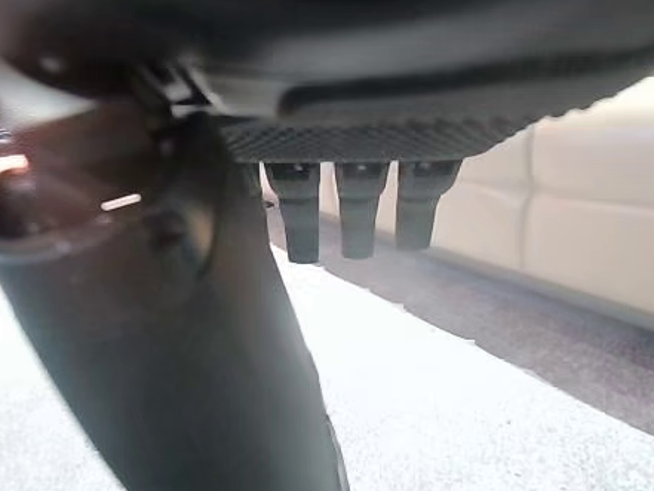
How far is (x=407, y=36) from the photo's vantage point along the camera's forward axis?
0.051m

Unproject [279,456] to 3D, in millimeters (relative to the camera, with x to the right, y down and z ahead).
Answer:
(-8, 34, 70)

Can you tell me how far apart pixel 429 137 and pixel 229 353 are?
4.9cm

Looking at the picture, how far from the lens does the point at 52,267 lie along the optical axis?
5.0 centimetres

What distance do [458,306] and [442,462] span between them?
36.7 centimetres

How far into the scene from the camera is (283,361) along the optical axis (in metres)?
0.068

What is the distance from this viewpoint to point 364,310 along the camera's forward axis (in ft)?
2.920

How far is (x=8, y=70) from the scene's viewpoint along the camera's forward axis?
53 millimetres

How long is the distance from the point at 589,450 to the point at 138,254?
60.0 centimetres

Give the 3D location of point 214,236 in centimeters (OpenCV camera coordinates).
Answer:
(-1.4, -0.1, 5.6)

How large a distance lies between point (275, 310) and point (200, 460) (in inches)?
0.97

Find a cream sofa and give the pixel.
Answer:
(632, 196)

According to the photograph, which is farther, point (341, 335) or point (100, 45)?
point (341, 335)

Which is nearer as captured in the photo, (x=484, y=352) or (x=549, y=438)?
(x=549, y=438)

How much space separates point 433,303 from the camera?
869 mm

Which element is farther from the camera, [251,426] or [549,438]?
[549,438]

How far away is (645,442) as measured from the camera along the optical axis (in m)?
0.496

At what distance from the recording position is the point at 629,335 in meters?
0.671
